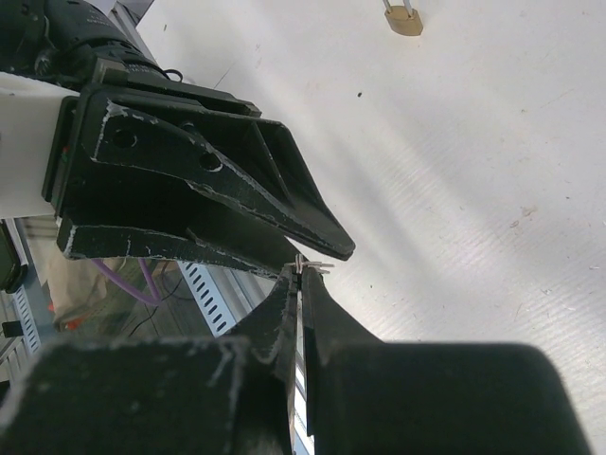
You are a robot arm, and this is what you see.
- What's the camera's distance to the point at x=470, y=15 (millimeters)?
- 320 mm
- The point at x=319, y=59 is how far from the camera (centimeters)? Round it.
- 39 cm
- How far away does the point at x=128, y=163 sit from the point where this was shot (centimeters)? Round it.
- 13 cm
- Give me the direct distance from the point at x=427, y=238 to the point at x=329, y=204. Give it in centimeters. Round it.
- 10 cm
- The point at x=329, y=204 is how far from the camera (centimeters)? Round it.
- 37 cm
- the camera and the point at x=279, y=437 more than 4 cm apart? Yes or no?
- yes
